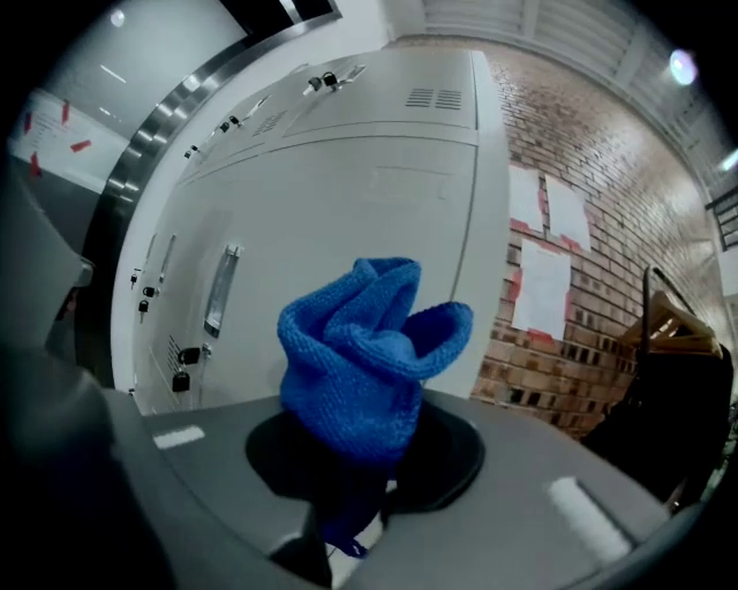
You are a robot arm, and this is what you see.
[request] the depth at the spot at pixel x=358, y=278?
A) 2.5cm B) 9.2cm C) 17.5cm D) 4.8cm
[reply] B
[request] Estimate the distance from the camera to the cloth near x=364, y=357.
A) 6.1cm B) 4.2cm C) 2.0cm D) 2.9cm
[reply] A
[request] Need depth of the spot at pixel x=333, y=305 from the camera.
A) 2.0cm B) 3.2cm C) 8.2cm D) 5.1cm
[reply] C
[request] Can you tell how far the spot at pixel x=310, y=257 is from the camera?
A) 8.8cm B) 14.1cm
[reply] B
